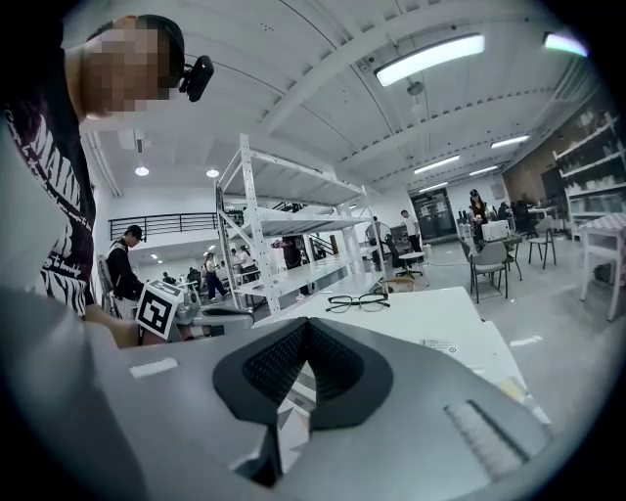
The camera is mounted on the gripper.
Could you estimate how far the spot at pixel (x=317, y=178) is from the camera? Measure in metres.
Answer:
1.347 metres
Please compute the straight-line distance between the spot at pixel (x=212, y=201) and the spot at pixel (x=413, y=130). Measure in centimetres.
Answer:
723.5 centimetres
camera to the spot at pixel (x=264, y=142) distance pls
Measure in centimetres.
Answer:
163.5 centimetres
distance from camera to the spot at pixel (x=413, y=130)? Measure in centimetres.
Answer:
195.3 centimetres
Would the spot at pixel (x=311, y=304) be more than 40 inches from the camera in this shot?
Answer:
no
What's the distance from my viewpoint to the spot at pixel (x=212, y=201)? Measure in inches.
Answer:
222.2 inches
